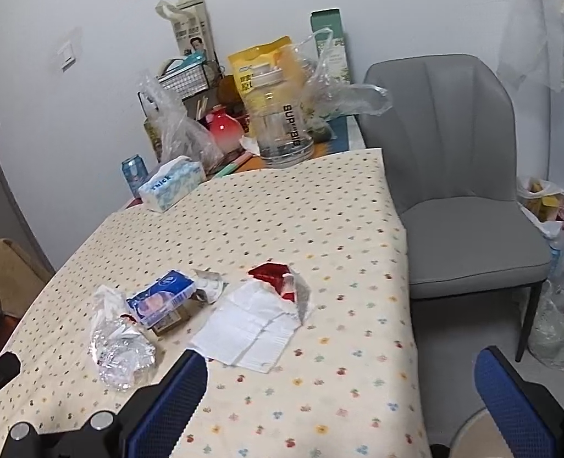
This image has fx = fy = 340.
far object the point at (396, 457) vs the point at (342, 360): The point at (342, 360)
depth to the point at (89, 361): 35.7 centimeters
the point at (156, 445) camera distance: 7.3 centimeters
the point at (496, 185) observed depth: 88.6 centimeters
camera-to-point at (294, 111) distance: 66.0 centimeters
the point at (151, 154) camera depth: 127.2 centimeters
